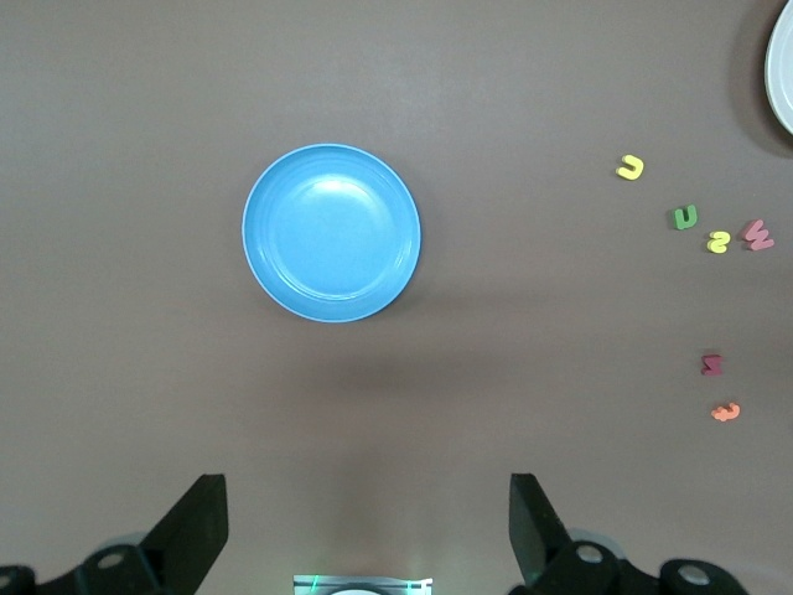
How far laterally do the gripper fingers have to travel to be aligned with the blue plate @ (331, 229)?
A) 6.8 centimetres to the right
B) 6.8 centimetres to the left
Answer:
B
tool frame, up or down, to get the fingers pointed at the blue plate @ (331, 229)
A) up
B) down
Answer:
A
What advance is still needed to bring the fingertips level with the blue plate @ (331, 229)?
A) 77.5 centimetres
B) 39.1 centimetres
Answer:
B
